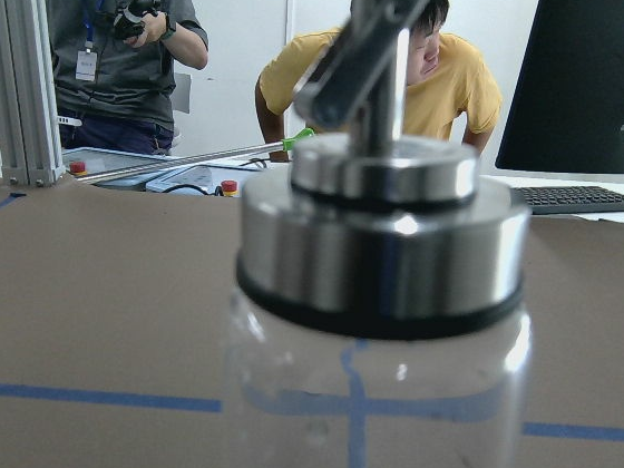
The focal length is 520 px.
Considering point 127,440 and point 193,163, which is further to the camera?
point 193,163

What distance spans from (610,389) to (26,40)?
652 millimetres

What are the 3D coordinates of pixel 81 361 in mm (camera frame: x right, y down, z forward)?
(-141, 78, 317)

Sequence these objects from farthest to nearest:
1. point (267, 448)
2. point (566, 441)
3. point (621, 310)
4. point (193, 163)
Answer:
point (193, 163)
point (621, 310)
point (566, 441)
point (267, 448)

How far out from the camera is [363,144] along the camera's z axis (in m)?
0.306

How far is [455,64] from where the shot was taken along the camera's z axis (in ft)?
4.139

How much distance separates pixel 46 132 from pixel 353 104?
46.5 cm

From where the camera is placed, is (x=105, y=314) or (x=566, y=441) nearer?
(x=566, y=441)

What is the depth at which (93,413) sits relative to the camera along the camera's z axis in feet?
0.897

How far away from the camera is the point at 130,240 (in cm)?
50.9

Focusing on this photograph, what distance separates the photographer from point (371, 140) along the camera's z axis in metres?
0.306

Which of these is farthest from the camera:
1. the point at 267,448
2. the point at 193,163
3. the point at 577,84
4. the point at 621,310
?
the point at 193,163

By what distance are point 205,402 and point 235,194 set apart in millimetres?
644

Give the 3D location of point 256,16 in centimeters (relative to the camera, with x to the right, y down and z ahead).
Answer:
(-25.1, -99.4, 236.6)

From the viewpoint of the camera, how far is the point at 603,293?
0.446 meters

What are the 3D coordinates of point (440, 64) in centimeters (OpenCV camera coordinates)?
(31.5, -41.7, 126.3)

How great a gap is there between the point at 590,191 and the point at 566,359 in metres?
0.914

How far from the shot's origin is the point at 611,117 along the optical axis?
28.57 inches

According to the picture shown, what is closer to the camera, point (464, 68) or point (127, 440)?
point (127, 440)

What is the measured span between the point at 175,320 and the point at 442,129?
1151 mm

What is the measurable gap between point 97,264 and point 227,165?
717mm

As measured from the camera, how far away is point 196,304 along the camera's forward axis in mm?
391

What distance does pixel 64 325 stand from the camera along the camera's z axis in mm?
353
